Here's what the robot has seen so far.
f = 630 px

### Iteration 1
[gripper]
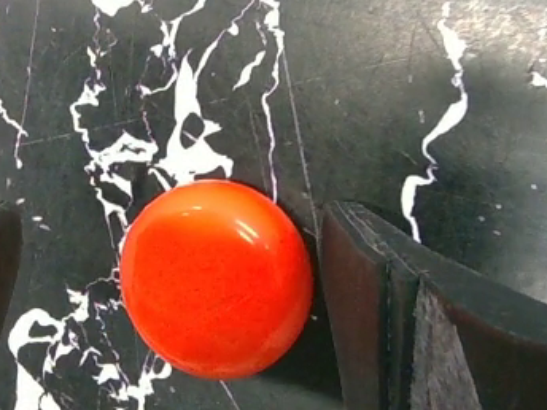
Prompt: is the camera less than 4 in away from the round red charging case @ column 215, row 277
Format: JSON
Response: {"estimate": false}

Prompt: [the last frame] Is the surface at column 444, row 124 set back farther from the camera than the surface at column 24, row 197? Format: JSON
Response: {"estimate": false}


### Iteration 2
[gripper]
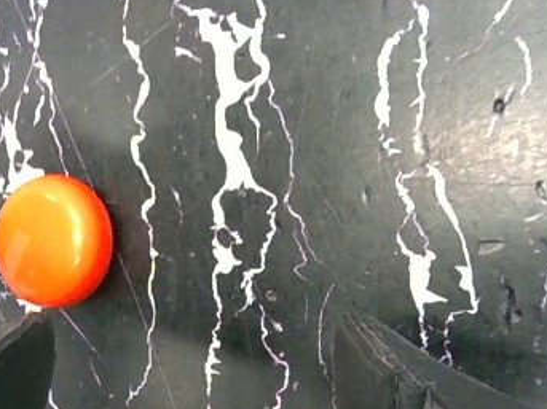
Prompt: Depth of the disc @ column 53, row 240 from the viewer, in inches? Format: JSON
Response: {"estimate_in": 8.5}

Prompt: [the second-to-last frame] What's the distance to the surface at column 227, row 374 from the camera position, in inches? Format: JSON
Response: {"estimate_in": 6.1}

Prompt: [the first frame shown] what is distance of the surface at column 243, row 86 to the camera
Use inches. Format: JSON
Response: {"estimate_in": 6.3}

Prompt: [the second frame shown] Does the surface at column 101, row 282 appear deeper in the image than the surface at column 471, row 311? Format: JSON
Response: {"estimate": true}

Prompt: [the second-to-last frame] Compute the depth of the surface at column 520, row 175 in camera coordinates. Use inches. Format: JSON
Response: {"estimate_in": 5.8}

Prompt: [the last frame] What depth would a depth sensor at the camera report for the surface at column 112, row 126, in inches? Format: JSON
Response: {"estimate_in": 9.2}

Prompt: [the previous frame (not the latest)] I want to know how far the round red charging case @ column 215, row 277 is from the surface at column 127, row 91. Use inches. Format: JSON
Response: {"estimate_in": 2.3}

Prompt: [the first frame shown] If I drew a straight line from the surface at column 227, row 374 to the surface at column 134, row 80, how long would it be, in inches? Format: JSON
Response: {"estimate_in": 3.2}

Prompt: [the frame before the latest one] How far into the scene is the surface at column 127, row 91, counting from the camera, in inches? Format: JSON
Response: {"estimate_in": 6.7}

